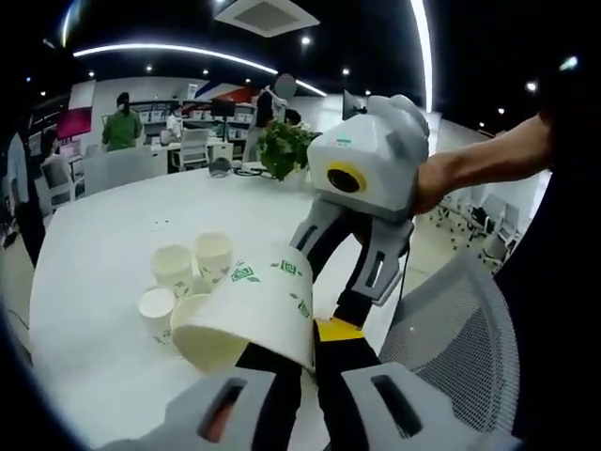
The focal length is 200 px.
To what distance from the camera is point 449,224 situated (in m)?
3.508

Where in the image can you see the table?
[103, 244]

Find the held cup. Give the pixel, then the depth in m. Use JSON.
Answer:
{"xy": [252, 310], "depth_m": 0.070}

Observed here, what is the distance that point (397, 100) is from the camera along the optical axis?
0.105 m

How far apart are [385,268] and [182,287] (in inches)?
10.47

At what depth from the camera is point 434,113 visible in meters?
3.987

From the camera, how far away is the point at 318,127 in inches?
212.67

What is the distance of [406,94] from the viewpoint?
3.895 metres

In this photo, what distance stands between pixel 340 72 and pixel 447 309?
5.412 meters

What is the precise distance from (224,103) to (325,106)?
10.253 feet

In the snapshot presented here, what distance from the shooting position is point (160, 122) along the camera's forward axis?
124.48 inches

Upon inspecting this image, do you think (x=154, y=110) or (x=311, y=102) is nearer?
(x=154, y=110)

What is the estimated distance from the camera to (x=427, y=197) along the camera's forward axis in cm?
16.6

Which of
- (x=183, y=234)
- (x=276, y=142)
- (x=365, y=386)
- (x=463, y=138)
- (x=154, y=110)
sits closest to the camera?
(x=365, y=386)

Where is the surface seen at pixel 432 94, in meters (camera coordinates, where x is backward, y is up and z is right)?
(-3.378, 3.248, 3.129)

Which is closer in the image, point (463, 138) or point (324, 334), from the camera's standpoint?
point (324, 334)

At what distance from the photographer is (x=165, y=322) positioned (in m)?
0.162

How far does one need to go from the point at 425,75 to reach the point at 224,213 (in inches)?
169.21

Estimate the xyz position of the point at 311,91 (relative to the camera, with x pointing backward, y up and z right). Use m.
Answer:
(-5.029, 4.036, 0.158)
